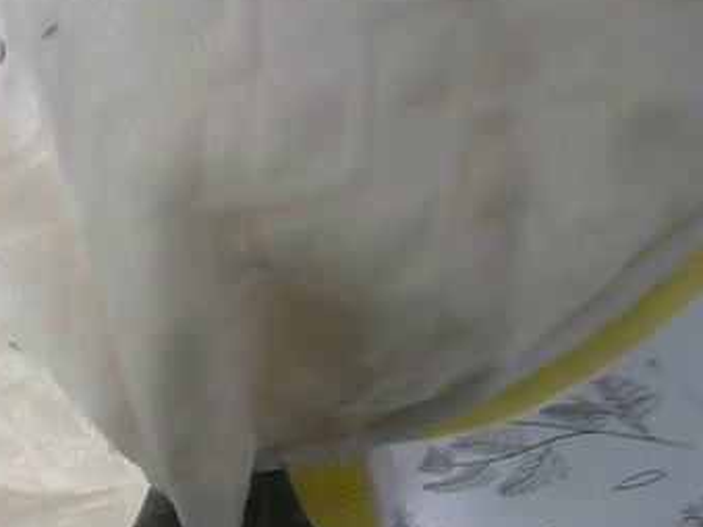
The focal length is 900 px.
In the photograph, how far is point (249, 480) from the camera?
0.121 m

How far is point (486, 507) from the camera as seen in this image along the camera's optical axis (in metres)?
0.219

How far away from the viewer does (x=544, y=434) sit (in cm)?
21.3

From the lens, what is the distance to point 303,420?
5.63 inches

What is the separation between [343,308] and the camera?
0.491 feet

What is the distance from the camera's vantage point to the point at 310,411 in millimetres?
144

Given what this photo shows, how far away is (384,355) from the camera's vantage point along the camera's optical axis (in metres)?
0.150

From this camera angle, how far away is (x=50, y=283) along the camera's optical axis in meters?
0.168

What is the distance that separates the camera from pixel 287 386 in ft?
0.470

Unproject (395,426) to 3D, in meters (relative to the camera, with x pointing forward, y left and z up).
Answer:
(0.152, -0.007, -0.028)

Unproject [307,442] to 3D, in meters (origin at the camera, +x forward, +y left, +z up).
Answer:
(0.143, 0.007, -0.029)
